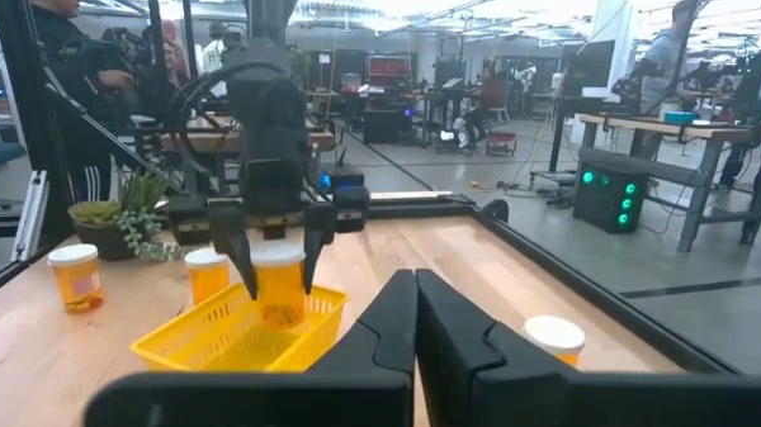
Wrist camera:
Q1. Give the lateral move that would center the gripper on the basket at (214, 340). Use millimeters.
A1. left: 151 mm

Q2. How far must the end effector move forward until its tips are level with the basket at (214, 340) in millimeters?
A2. 209 mm

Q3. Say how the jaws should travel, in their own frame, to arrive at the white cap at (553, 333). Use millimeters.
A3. right: 137 mm, then down: 143 mm, then forward: 188 mm

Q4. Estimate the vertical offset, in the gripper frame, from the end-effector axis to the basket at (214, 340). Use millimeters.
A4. down: 164 mm

